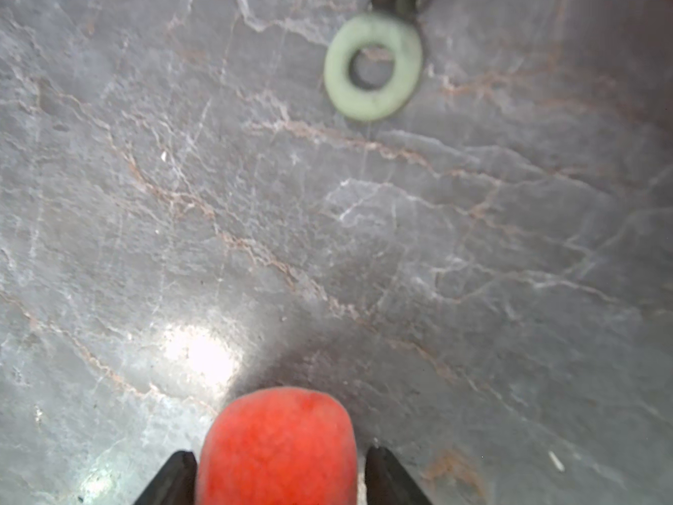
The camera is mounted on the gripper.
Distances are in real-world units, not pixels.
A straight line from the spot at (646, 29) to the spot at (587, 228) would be 0.042 metres long.
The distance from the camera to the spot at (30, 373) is 0.107 metres.
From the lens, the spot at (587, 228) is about 0.096 metres away.
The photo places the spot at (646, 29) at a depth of 0.092 metres.
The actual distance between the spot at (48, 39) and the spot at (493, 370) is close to 0.163 metres.
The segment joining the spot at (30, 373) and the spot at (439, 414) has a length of 0.141 metres.
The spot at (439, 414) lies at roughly 0.101 metres from the camera.
